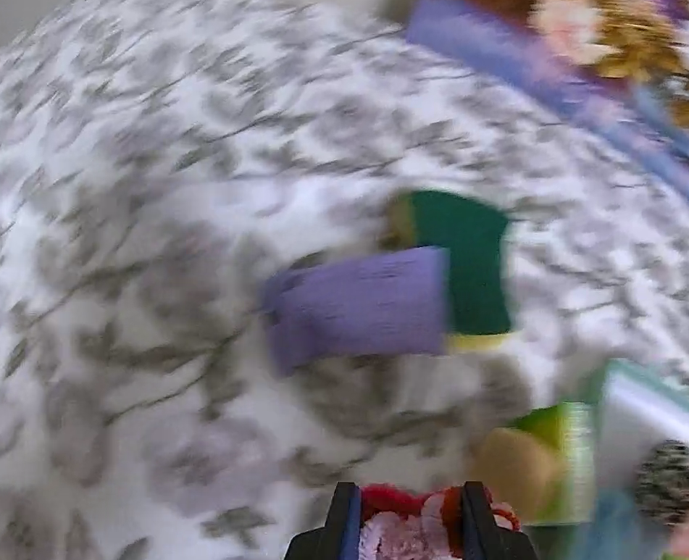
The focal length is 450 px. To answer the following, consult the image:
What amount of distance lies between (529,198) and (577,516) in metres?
0.25

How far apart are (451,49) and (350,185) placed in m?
0.25

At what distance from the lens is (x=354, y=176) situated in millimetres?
301

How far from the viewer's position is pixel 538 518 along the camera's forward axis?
0.589 feet

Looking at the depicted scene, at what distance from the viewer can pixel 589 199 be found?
1.157ft

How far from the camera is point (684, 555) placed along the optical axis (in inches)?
5.56

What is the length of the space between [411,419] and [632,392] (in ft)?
0.53

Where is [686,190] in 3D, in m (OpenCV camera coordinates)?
(0.374, -0.127, 0.390)

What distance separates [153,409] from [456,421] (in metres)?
0.17

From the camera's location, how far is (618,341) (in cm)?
28.1

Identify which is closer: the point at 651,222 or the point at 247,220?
the point at 247,220

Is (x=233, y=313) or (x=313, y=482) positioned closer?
(x=313, y=482)

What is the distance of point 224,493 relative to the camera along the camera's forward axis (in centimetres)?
20.4

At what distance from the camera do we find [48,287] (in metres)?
0.25

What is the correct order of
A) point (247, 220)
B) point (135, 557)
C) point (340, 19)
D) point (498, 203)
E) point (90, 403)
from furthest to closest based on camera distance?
point (340, 19)
point (498, 203)
point (247, 220)
point (90, 403)
point (135, 557)

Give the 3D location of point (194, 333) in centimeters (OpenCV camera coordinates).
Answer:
(-8.7, 2.8, 24.7)

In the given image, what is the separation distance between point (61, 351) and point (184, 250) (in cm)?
10.0

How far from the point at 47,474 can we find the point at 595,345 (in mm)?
364

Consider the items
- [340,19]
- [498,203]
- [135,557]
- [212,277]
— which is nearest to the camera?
[135,557]

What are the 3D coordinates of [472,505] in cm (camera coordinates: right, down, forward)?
(3.1, 5.4, 9.4)

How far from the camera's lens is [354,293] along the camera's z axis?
22.8 cm

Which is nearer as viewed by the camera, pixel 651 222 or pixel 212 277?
pixel 212 277

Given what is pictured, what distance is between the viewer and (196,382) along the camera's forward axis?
0.23 meters
